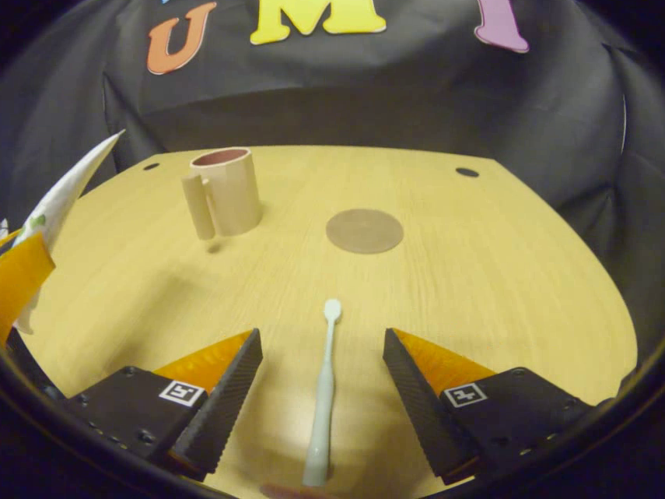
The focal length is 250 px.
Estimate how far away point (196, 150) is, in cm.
73.0
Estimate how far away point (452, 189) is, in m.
0.410
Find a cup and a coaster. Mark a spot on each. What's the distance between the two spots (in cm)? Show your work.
Cup: at (219, 184), depth ≈ 26.0 cm
Coaster: at (365, 231), depth ≈ 30.4 cm
Difference across the image ≈ 17.9 cm
Depth difference = 30.4 - 26.0 = 4.4 cm
Straight-line distance = √(difference across the image² + depth difference²) = √(17.9² + 4.4²) = 18.4 cm
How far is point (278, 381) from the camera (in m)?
0.146
